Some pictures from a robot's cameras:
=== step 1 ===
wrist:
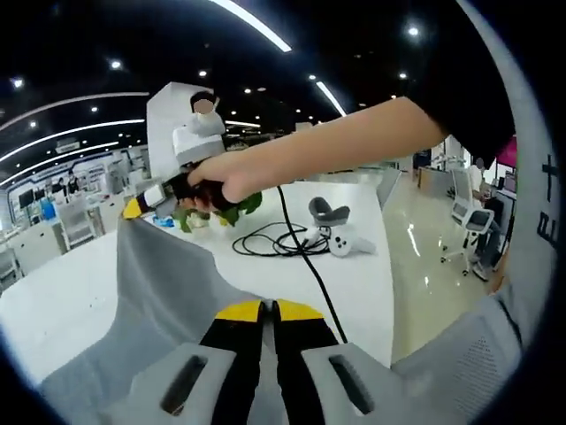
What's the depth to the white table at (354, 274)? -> 40.8 centimeters.
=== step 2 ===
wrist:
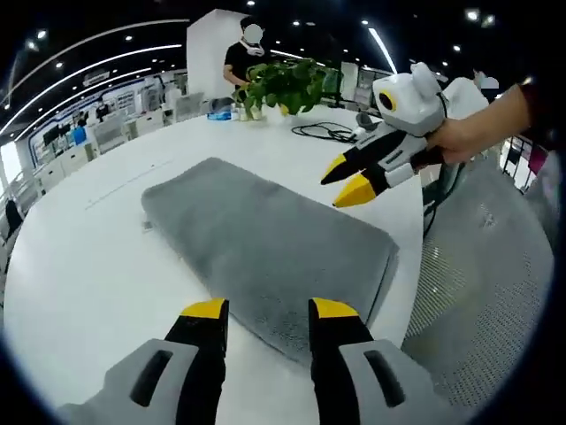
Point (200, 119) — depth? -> 89.6 centimeters.
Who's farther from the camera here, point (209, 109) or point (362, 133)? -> Point (209, 109).
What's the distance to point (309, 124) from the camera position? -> 74.2 centimeters.
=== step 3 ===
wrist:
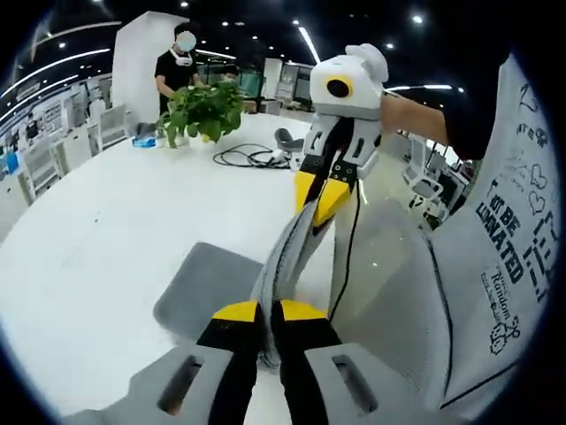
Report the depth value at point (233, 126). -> 64.7 centimeters.
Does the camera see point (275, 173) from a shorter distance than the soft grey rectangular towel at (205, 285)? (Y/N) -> N.
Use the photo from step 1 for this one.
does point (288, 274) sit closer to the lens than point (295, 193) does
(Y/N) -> Y.
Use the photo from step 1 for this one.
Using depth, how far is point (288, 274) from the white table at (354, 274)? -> 15.9 centimeters.
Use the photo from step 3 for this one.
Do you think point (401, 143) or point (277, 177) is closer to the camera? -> Point (277, 177).
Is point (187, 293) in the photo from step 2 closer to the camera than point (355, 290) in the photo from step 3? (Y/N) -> Y.
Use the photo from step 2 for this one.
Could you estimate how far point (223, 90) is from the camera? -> 244.2 centimeters.
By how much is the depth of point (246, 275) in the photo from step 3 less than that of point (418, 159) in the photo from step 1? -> 450.7 centimeters.
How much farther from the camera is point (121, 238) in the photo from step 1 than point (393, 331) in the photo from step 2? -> 7.4 centimeters.
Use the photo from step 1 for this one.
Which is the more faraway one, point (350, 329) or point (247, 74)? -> Point (247, 74).
